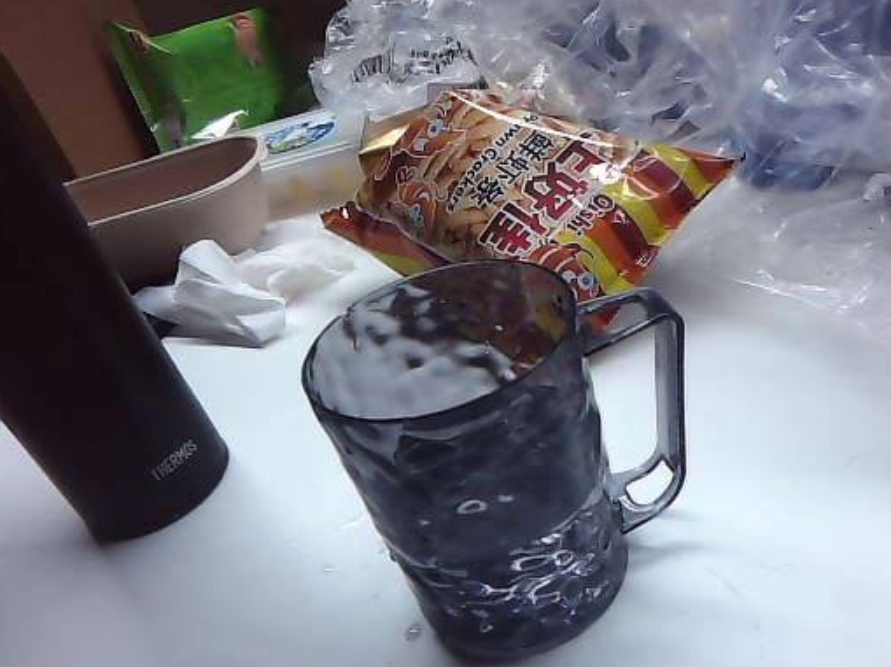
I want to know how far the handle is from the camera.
Somewhere near 0.221 meters.
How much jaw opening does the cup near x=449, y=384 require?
Roughly 0.099 meters.
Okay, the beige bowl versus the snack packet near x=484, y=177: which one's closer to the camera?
That would be the snack packet.
